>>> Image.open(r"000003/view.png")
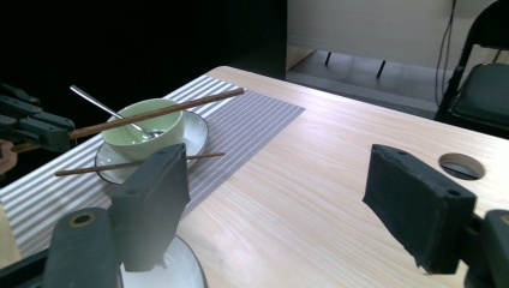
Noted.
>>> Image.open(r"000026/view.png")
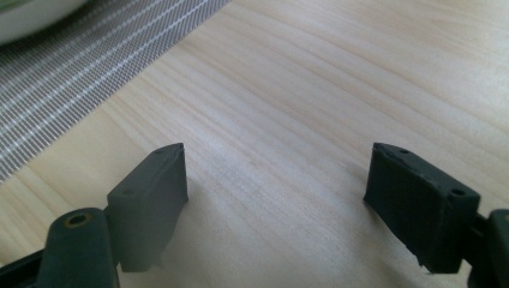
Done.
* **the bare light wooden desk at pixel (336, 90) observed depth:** 12.9 cm.
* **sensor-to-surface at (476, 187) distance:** 10.4 cm.
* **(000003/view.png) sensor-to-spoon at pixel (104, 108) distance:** 41.0 cm.
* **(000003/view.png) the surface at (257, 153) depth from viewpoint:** 41.1 cm.
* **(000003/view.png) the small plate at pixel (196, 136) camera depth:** 44.3 cm.
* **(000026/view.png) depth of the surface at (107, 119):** 12.7 cm.
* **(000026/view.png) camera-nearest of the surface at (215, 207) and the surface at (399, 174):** The surface at (399, 174).
